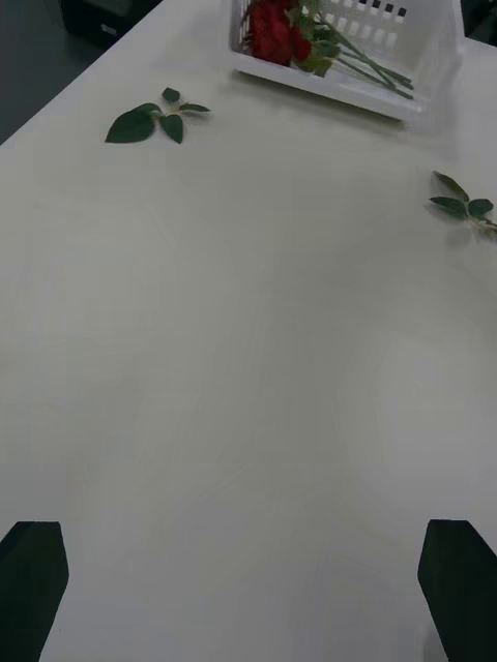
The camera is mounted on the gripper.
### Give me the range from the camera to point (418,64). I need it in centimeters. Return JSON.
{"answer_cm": 74.8}

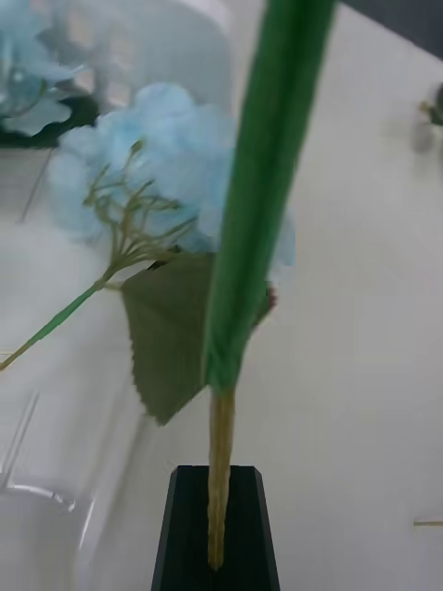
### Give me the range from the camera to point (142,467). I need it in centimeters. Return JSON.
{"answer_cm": 27.5}

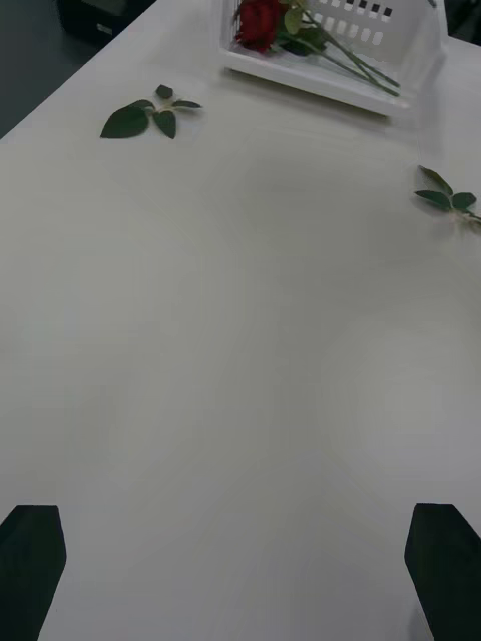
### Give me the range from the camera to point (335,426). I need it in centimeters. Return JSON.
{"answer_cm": 37.4}

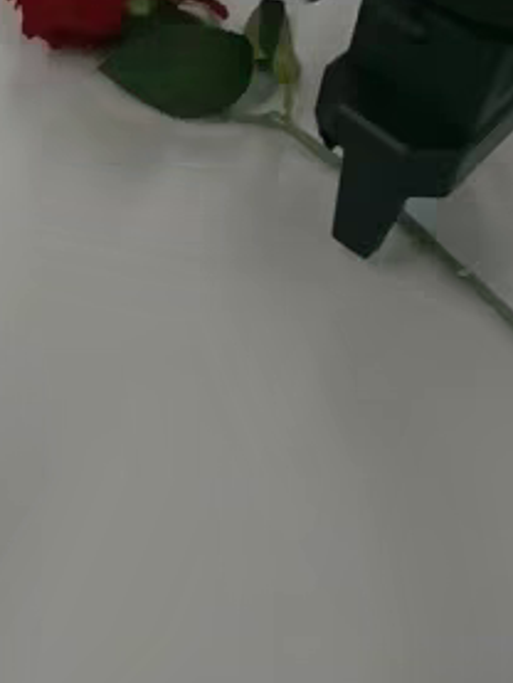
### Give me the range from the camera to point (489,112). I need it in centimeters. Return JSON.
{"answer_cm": 34.2}

